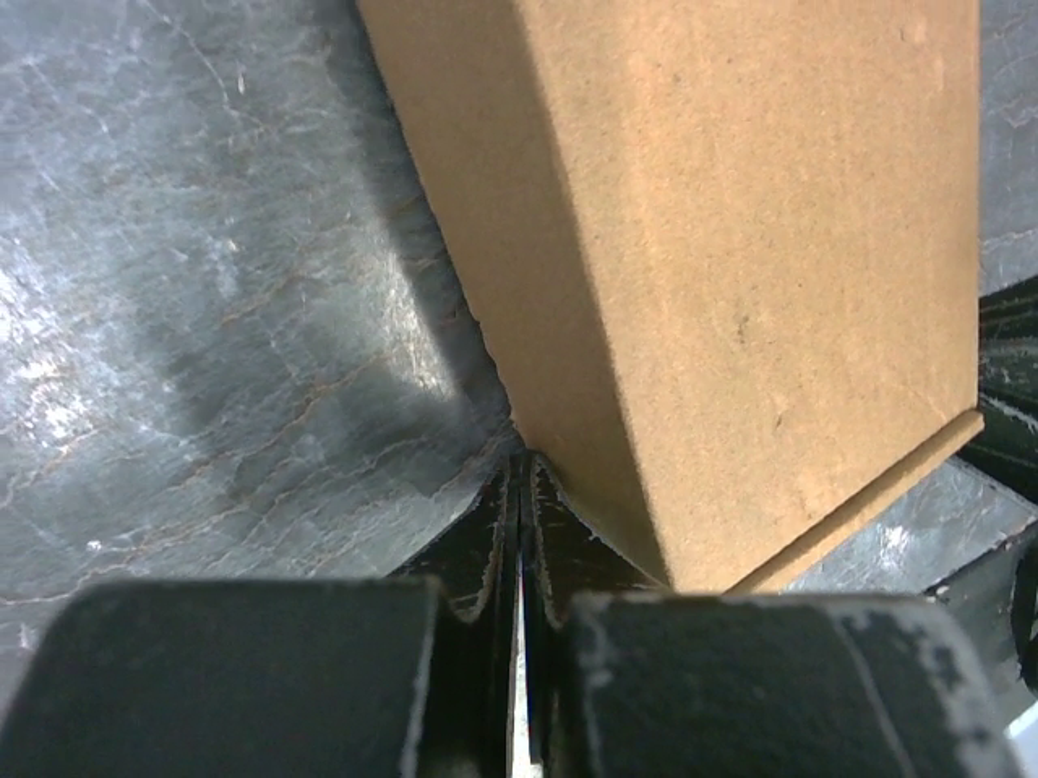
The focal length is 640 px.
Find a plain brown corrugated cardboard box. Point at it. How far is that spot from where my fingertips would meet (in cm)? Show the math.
Where the fingertips would meet: at (518, 474), depth ≈ 14.9 cm
Plain brown corrugated cardboard box: at (704, 203), depth ≈ 9.4 cm
Forward = object depth - fingertip depth = 9.4 - 14.9 = -5.5 cm
Right of the fingertips ≈ 2.8 cm
Down from the fingertips ≈ -4.7 cm
Distance = sqrt(forward^2 + right^2 + down^2) = sqrt((-5.5)^2 + 2.8^2 + (-4.7)^2) = 7.8 cm
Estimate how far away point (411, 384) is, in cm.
13.6
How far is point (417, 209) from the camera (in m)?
0.13
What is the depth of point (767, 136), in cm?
9.7
